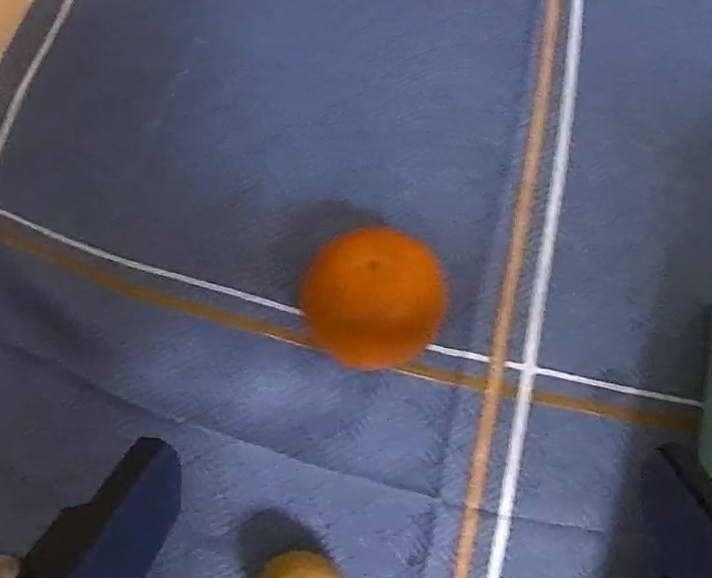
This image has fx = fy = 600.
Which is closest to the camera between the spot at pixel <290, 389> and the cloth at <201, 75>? spot at pixel <290, 389>
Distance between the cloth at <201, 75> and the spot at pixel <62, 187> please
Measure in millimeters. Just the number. 62
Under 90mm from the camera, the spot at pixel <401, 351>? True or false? False.
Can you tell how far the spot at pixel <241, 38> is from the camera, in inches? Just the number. 7.9
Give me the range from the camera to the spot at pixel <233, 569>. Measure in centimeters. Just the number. 15.5
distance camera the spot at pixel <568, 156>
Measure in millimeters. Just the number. 187
